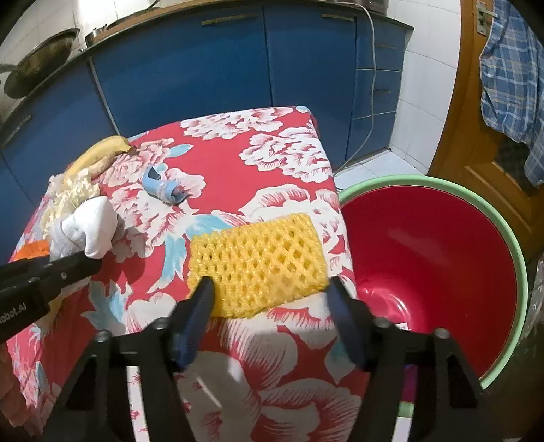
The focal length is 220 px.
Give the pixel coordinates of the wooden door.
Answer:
[463, 157]

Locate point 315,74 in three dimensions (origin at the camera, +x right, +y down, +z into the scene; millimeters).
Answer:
(147, -501, 609)

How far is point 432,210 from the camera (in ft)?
0.710

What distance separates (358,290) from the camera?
1.218 ft

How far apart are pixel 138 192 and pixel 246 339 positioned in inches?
7.65

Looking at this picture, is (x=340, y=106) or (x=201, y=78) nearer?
(x=201, y=78)

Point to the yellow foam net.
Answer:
(258,263)

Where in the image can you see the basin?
(512,245)

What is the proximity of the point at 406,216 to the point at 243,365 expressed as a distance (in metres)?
0.250

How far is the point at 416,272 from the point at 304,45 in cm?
68.8

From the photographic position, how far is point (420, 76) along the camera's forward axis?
69.5 cm

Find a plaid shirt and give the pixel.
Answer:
(516, 79)

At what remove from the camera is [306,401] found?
82 millimetres

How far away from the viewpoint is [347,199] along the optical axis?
21.1 cm

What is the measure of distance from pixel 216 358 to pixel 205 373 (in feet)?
0.040

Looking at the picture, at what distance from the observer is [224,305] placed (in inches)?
4.57

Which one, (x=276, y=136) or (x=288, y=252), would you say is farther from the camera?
(x=276, y=136)

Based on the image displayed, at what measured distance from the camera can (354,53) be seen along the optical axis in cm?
59.4

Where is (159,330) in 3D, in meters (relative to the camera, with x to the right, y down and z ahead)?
(-0.044, 0.042, 0.068)

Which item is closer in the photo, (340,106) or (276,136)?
(276,136)

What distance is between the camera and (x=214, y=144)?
25.2 centimetres
